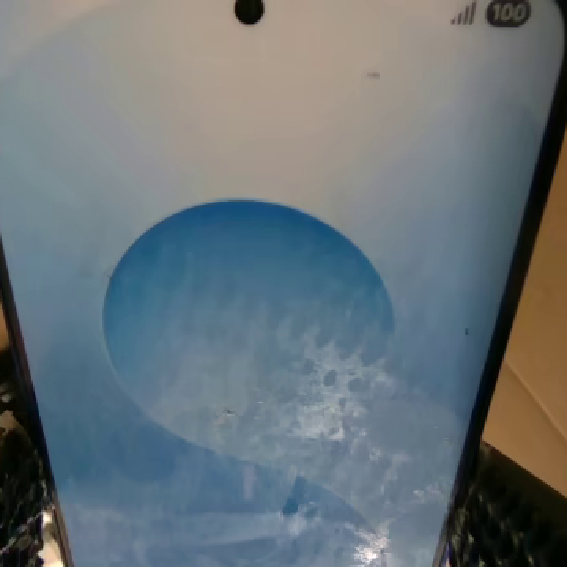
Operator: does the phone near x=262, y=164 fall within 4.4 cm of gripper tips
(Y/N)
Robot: N
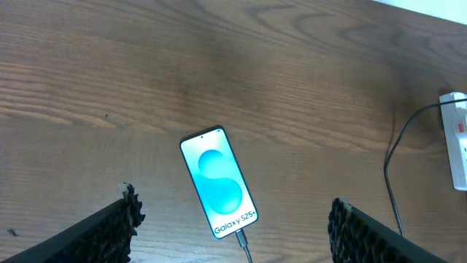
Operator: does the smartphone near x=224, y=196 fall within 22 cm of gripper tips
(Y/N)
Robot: N
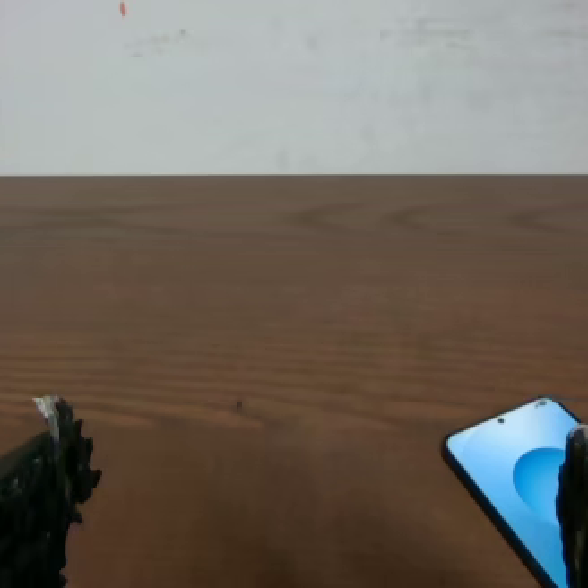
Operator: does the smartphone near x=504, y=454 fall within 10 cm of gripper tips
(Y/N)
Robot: N
